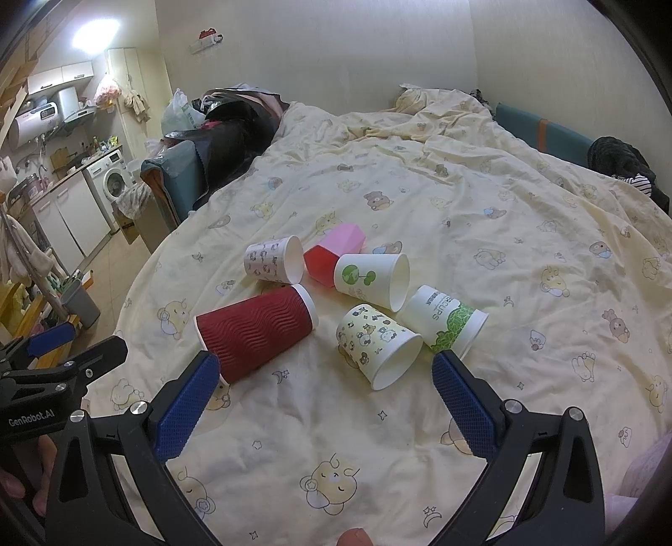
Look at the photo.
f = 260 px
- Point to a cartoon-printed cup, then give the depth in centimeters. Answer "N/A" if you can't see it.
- (x=376, y=344), 22.9 centimeters
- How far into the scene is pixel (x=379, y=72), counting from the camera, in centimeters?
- 116.1 centimeters
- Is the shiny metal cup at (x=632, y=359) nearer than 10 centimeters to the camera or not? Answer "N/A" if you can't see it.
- N/A
